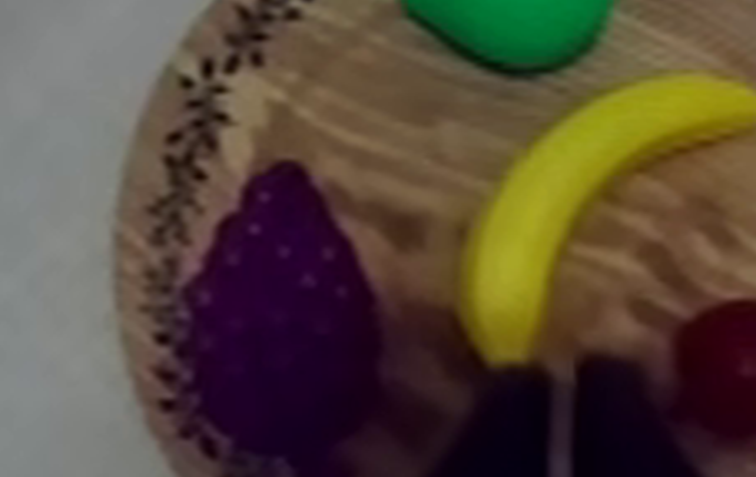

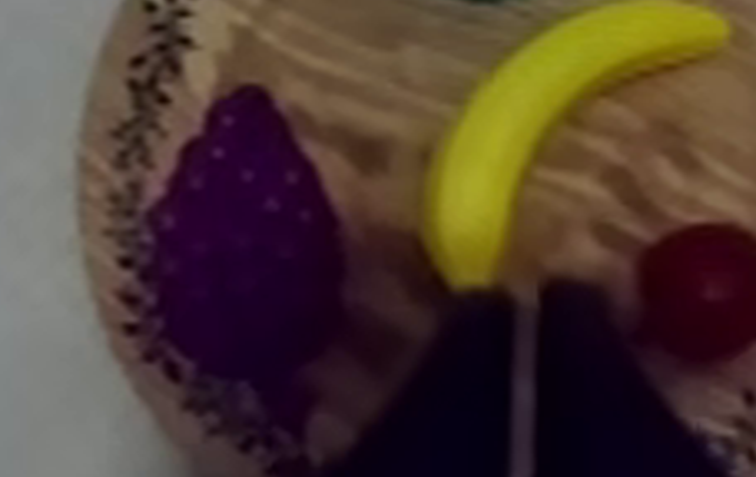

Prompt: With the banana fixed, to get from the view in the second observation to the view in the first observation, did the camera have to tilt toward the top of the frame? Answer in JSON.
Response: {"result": "yes"}

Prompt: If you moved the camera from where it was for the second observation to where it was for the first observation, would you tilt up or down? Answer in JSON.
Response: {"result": "up"}

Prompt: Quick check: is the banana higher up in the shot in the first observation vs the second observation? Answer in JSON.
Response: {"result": "no"}

